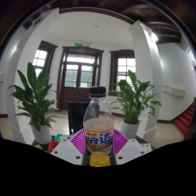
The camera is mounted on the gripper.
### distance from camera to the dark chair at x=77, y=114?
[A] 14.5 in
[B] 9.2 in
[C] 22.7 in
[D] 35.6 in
D

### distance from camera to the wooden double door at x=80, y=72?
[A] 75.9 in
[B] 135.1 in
B

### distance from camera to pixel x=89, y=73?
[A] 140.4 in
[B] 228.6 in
A

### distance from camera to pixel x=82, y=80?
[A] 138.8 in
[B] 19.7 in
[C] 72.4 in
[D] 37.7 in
A

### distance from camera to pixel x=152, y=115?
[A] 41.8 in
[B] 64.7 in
A

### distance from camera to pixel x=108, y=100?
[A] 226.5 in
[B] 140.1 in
B

